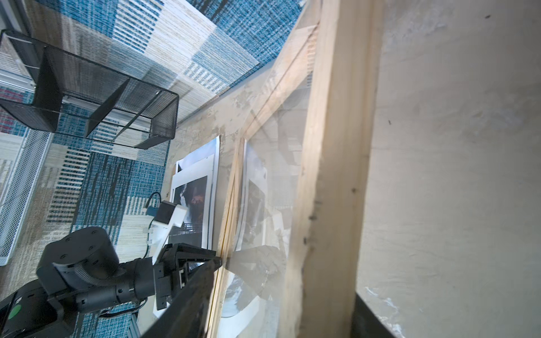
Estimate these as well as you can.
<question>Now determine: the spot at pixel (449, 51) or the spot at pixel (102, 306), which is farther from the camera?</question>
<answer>The spot at pixel (102, 306).</answer>
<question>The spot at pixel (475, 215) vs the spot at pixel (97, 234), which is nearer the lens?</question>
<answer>The spot at pixel (475, 215).</answer>
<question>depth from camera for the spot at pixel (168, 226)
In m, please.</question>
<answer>0.32 m.</answer>
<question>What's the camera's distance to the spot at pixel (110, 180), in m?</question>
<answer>0.75 m.</answer>
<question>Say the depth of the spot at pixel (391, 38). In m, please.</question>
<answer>0.22 m.</answer>
